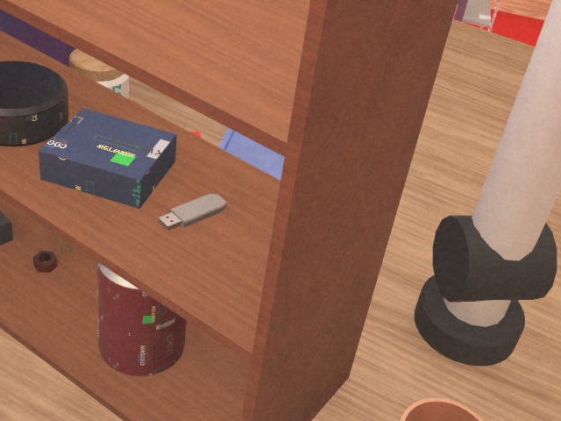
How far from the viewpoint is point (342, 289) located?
21.44 inches

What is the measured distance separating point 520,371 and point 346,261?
0.294 m

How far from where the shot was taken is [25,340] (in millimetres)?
662

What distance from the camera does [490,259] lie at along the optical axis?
65.6cm

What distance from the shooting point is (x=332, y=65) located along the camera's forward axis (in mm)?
362

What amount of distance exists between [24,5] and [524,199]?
0.403 metres

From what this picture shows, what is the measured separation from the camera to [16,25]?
1.051 m

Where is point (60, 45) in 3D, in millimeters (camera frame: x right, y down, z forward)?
(-329, -247, 1150)

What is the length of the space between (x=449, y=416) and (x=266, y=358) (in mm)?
169

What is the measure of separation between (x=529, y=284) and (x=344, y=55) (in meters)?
0.384

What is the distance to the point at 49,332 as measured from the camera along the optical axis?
2.205 feet

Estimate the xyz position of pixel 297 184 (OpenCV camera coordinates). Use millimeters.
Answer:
(9, -13, 393)

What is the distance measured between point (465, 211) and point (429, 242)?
3.37 inches

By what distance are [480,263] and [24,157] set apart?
38.7cm

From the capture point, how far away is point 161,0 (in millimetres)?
492

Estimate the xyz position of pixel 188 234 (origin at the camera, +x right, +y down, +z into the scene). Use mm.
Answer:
(-67, 18, 557)

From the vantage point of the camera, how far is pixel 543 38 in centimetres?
56.1

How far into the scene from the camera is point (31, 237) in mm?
765
